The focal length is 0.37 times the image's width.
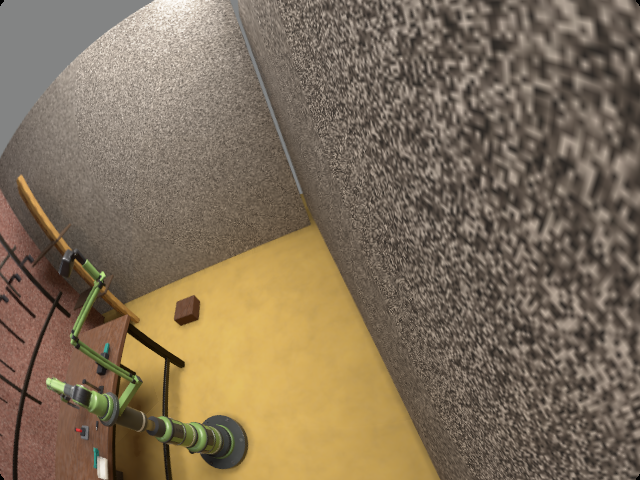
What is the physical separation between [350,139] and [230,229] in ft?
7.32

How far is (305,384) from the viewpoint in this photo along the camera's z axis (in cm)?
140.4

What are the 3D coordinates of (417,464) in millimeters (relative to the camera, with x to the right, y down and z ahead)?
(543, 1250, 829)

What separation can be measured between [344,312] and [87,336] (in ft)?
7.21

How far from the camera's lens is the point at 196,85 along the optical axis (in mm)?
1519

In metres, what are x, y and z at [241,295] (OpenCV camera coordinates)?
(-0.754, 0.533, 2.169)

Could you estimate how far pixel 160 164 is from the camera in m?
1.80

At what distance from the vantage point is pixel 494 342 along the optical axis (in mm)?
210

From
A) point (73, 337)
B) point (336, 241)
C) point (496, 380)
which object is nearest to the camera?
point (496, 380)

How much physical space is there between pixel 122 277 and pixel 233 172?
6.807ft

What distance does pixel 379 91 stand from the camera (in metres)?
0.26

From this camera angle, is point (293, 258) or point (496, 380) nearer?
point (496, 380)

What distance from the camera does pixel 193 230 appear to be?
2303 mm

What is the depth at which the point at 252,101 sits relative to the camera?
1758 mm

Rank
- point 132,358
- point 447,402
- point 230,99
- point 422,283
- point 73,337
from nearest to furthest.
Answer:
point 422,283, point 447,402, point 73,337, point 230,99, point 132,358

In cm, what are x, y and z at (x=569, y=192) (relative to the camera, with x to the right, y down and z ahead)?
(15.2, -2.9, 8.6)

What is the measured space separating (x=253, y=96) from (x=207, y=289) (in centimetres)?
197.7

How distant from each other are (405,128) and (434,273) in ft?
0.69

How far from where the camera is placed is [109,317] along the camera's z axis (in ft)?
7.96

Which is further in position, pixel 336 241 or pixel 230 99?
pixel 230 99

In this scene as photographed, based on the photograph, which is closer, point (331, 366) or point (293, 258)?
point (331, 366)

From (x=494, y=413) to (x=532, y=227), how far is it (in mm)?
301

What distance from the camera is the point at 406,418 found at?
42.07 inches
